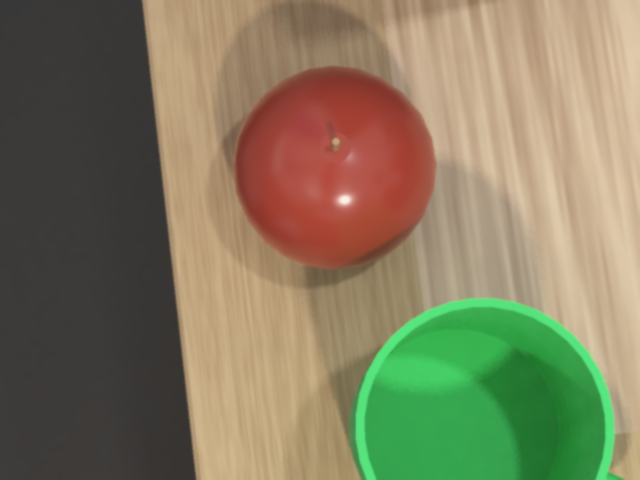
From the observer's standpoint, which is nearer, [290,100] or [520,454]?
[290,100]

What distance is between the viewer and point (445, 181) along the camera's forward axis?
56.6cm

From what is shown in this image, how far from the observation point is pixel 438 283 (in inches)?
22.03

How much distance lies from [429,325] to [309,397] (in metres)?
0.076

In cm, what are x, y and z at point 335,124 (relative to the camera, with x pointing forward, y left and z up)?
(49.5, -0.6, 4.3)

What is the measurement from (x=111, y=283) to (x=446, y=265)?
2.386 ft

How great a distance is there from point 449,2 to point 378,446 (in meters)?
0.192

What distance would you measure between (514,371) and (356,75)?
14.0 cm

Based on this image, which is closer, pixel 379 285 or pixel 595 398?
pixel 595 398

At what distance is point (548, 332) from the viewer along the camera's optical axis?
472 mm

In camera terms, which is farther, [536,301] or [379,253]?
[536,301]

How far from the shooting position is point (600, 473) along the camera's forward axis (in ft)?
1.488

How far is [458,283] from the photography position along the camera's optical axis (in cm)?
56.0

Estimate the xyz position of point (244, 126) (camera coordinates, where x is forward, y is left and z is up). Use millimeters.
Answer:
(517, 29, 44)

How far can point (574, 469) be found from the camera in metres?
0.496

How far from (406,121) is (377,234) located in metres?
0.044

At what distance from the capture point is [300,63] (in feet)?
1.883

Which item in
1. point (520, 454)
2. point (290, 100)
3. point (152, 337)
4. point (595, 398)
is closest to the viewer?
point (595, 398)

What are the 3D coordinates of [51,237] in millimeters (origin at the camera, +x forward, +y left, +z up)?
(1251, 250, 2)

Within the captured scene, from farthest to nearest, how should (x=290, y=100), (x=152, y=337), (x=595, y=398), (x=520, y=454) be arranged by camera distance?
(x=152, y=337) > (x=520, y=454) > (x=290, y=100) > (x=595, y=398)

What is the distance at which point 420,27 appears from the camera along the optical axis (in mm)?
576

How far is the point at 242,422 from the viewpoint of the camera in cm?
55.1

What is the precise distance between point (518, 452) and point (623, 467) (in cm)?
4.4
